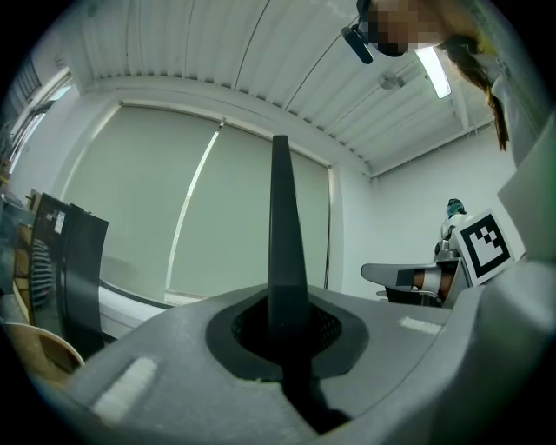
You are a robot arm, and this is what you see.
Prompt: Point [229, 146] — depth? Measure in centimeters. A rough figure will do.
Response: 136 centimeters.

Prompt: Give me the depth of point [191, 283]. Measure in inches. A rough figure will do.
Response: 37 inches.

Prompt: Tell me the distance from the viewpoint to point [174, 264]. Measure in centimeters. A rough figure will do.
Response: 90 centimeters.

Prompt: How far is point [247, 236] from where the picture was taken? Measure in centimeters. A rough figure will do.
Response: 125 centimeters.

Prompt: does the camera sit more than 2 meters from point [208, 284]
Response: Nope.

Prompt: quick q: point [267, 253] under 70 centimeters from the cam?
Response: Nope.

